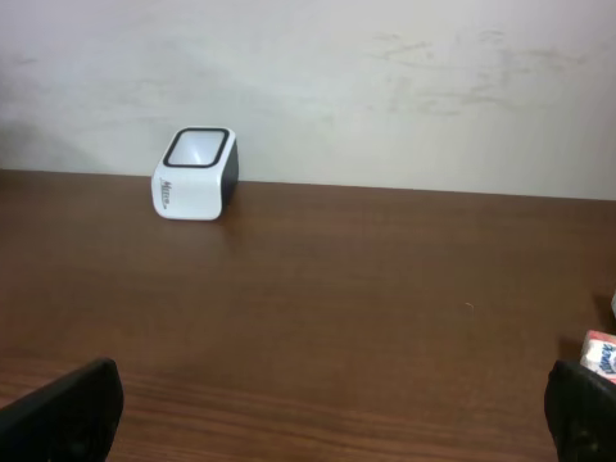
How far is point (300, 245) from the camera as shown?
18.98 inches

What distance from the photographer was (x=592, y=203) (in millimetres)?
553

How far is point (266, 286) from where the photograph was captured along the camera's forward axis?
0.414 metres

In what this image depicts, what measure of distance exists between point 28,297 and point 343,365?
12.36 inches

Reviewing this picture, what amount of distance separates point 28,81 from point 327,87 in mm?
464

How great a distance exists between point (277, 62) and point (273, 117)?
76 millimetres

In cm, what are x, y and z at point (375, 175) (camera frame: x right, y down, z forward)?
(10.2, -8.4, 62.2)

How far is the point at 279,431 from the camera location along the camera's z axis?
27.5cm

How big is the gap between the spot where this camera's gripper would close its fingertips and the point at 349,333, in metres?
0.265

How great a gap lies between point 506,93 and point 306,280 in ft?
1.214

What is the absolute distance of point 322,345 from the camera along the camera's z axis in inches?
13.42

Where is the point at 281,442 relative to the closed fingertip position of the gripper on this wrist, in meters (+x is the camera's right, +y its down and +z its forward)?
(-0.021, 0.102, 0.174)

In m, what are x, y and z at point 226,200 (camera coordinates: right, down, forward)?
(-0.108, -0.040, 0.564)

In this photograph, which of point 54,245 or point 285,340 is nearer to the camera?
point 285,340

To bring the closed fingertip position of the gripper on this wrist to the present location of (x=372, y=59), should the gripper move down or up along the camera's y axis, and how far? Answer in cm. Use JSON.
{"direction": "up", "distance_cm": 26.4}

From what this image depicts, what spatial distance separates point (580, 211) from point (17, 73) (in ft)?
2.770

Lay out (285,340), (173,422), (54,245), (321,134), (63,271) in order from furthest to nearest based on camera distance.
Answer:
(321,134)
(54,245)
(63,271)
(285,340)
(173,422)

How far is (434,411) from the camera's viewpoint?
283mm

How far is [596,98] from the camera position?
516 mm

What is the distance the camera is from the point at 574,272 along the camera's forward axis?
415mm

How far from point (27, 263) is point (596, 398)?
1.740 feet

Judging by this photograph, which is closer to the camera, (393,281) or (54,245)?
(393,281)

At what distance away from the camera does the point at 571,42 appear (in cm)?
49.4

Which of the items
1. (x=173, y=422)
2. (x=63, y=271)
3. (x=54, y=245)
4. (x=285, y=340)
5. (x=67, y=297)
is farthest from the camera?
(x=54, y=245)

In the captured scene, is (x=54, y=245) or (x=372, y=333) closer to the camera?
(x=372, y=333)

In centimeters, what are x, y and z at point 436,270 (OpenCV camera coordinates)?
(13.5, 4.1, 42.8)

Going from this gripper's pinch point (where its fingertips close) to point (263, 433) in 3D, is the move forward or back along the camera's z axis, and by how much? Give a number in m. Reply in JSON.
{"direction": "forward", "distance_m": 0.180}
